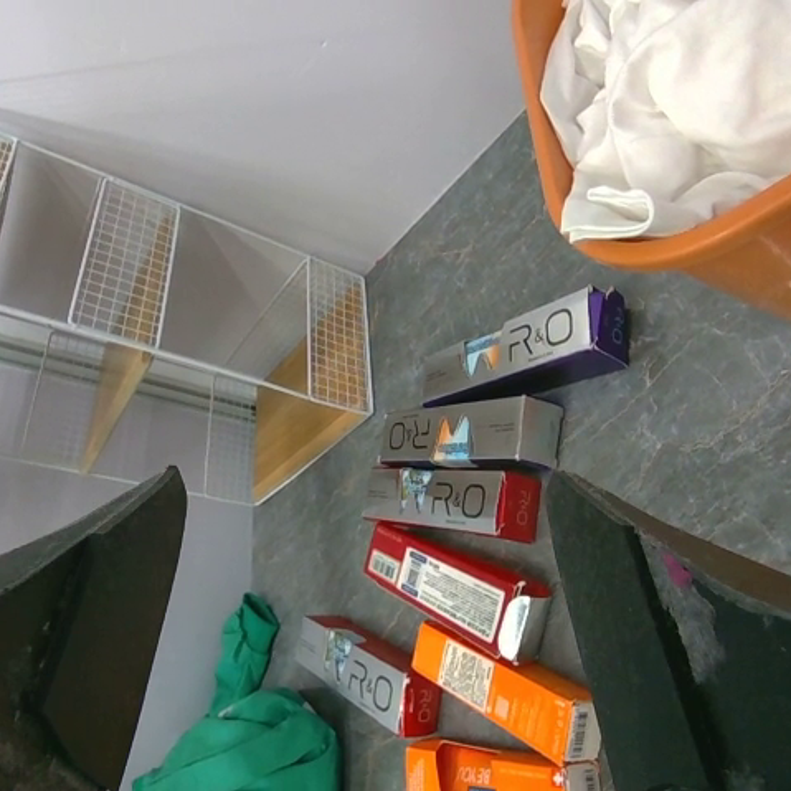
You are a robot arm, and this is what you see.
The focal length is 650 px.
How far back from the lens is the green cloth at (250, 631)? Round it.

It's roughly 80 cm from the lens.

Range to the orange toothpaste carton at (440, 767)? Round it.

Close to 47 cm.

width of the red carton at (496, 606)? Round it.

Just about 5 cm.

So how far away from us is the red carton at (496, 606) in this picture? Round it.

It's roughly 45 cm from the lens.

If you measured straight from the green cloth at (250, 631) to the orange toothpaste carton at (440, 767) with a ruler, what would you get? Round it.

Close to 39 cm.

